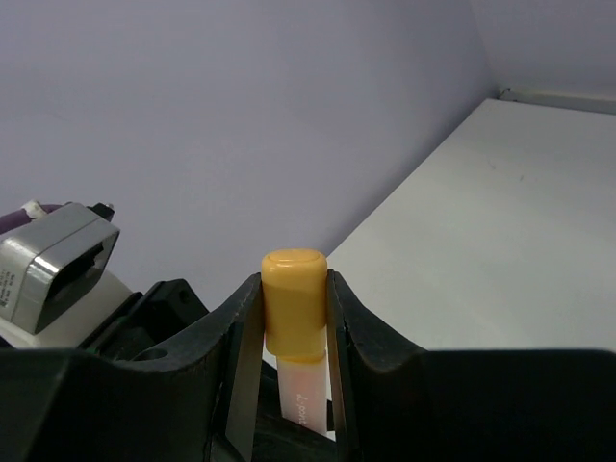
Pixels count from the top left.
[request] depth of the spot at pixel (568, 54)
[1] 53 cm
[2] 19 cm
[3] 32 cm
[reply] 1
[request] depth of the spot at pixel (48, 91)
[1] 42 cm
[2] 28 cm
[reply] 1
[request] depth of the spot at pixel (12, 119)
[1] 93 cm
[2] 42 cm
[3] 62 cm
[4] 28 cm
[reply] 2
[request] depth of the spot at pixel (576, 169)
[1] 28 cm
[2] 48 cm
[reply] 2
[request] depth of the spot at pixel (284, 55)
[1] 24 cm
[2] 35 cm
[3] 51 cm
[4] 17 cm
[reply] 3
[request] depth of the spot at pixel (187, 152)
[1] 51 cm
[2] 75 cm
[reply] 1
